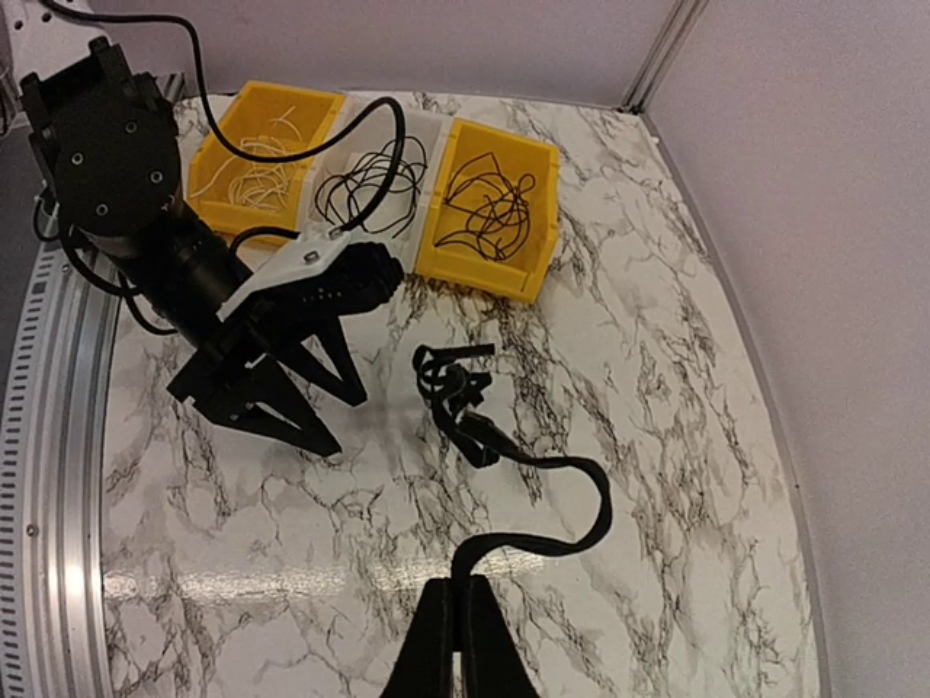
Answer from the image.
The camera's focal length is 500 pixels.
**In this picture, how far from the camera is the yellow plastic bin seen at (451, 258)? Roughly is fine.**
around 18 inches

**How wide must the gripper open to fit around the yellow plastic bin seen at (451, 258)? Roughly is fine.**
around 5 inches

**What distance is the white container seen at (430, 127) from the camera at? Roughly is fine.**
around 20 inches

